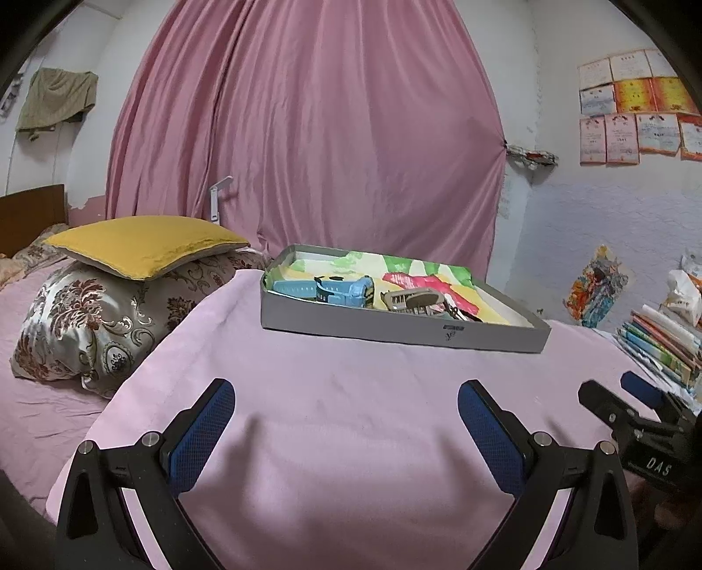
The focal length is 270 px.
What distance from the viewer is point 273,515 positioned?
0.087 meters

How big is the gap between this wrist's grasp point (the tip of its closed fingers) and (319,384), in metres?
0.058

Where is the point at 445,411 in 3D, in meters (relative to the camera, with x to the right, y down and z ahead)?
(0.071, 0.075, 0.174)

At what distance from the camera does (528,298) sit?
1267 mm

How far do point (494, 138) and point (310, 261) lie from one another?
55.46 inches

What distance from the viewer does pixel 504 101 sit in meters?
1.049

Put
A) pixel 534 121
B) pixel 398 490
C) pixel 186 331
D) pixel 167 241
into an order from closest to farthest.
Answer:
pixel 398 490
pixel 186 331
pixel 167 241
pixel 534 121

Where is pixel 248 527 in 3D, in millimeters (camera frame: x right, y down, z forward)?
(-41, 93, 79)

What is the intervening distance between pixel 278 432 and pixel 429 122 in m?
1.466

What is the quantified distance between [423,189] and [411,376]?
1.263 meters

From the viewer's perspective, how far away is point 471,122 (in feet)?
3.561

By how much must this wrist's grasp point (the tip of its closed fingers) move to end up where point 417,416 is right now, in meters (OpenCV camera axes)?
(0.047, 0.039, 0.034)

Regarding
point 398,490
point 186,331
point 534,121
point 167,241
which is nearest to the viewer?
point 398,490

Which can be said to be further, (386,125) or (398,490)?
(386,125)

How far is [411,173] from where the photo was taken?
1.208 m

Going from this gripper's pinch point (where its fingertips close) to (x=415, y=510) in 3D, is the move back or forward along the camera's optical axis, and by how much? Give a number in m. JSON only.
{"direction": "back", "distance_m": 0.031}

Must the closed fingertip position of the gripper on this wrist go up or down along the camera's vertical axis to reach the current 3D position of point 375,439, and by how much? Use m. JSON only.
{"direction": "down", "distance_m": 0.043}

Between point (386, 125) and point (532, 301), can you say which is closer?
point (386, 125)

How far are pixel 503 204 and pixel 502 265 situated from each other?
37.7cm

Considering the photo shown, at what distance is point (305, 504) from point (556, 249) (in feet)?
4.948

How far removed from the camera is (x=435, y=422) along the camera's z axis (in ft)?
0.529

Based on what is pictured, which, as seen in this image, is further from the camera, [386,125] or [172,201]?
[172,201]

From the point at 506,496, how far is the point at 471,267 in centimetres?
148.6

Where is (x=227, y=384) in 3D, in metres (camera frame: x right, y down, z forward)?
(-0.052, 0.034, 0.106)

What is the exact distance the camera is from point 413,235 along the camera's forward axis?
1.342 metres

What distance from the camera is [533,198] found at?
1.239 m

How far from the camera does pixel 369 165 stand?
120.0cm
